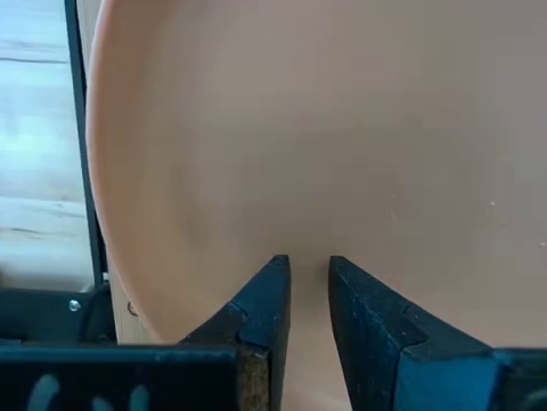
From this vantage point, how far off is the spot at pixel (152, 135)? 101 mm
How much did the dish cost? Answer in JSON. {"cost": null, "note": "can't tell from the photo"}
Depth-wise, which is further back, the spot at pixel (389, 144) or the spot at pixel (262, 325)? The spot at pixel (389, 144)
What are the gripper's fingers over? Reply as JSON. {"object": "gripper fingers", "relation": "over", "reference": "peach-coloured round dish"}
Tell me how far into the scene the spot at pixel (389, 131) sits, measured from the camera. 105 mm
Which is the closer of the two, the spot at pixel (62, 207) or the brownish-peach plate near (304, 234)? The brownish-peach plate near (304, 234)
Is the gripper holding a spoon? No, it isn't.
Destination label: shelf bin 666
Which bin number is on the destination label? The destination label says bin 666.
